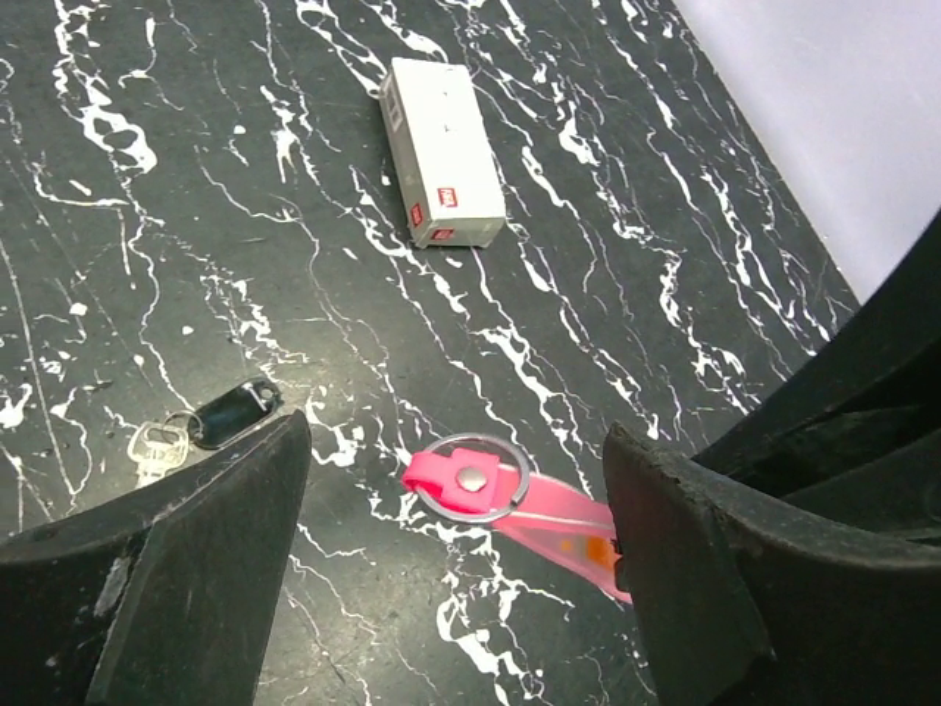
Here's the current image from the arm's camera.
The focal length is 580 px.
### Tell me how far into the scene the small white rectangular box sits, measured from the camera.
roughly 13.6 inches

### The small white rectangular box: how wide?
roughly 2.4 inches

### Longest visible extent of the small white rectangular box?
roughly 4.6 inches

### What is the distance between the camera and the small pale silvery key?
roughly 10.7 inches

